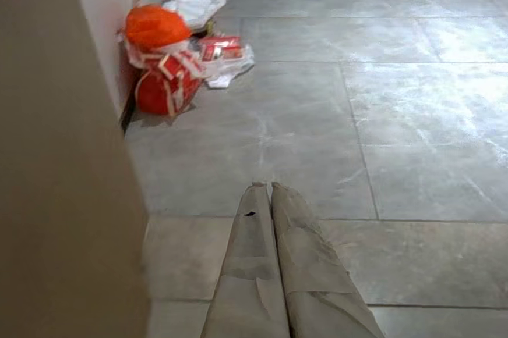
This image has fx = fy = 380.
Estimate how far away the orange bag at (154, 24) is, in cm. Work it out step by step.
Physical size: about 17.5 cm
Edges: (125, 33), (181, 18)
Size in pixels = sqrt((181 - 125)^2 + (33 - 18)^2) = 58 px
Distance from the camera = focal length * physical size / size in pixels = 380 * 17.5 / 58 = 114.7 cm
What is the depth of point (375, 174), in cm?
109.9
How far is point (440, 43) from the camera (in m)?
1.58
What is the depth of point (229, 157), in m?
1.16
